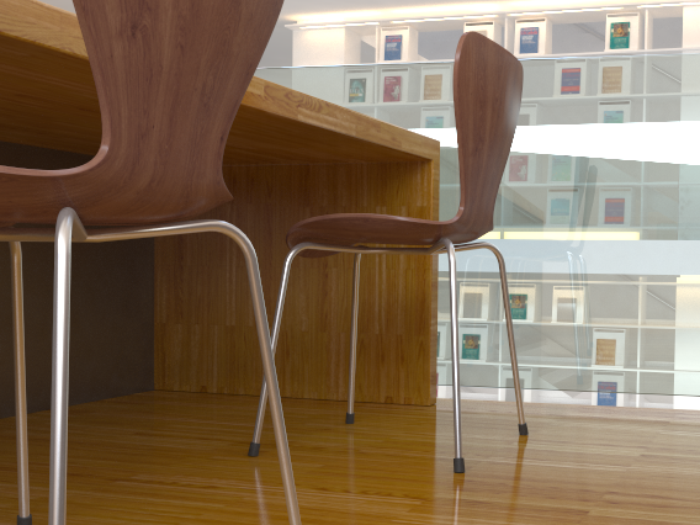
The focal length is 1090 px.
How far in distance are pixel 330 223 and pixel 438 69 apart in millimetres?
919

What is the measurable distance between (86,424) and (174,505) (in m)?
0.77

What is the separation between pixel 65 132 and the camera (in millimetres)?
2074

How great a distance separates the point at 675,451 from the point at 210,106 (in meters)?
1.19

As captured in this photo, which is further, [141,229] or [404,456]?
[404,456]

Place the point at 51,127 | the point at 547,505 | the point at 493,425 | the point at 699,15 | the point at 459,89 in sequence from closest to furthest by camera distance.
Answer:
the point at 547,505, the point at 459,89, the point at 51,127, the point at 493,425, the point at 699,15

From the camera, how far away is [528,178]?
2527 millimetres

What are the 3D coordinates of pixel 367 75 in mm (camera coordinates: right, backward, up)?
(45, -2653, 447)

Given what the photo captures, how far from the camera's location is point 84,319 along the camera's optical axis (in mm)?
2495

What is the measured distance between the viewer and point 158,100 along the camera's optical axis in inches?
37.8

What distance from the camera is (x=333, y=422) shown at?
2.22 metres

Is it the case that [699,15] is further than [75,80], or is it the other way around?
[699,15]

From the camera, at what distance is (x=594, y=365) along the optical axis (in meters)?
2.47

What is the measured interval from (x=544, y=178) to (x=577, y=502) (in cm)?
118

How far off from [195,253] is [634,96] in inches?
43.6

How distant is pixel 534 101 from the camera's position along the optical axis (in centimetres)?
252

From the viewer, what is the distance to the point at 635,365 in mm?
2445

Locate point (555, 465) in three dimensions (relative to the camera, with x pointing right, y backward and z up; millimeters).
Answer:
(333, -1744, -329)

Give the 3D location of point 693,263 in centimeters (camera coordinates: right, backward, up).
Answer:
(77, -241, 0)

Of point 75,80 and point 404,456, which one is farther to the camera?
point 404,456

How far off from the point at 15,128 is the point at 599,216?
126 cm

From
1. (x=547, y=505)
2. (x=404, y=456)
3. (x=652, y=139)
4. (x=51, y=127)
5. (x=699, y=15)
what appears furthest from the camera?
(x=699, y=15)

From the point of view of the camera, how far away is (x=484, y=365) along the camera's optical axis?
256cm
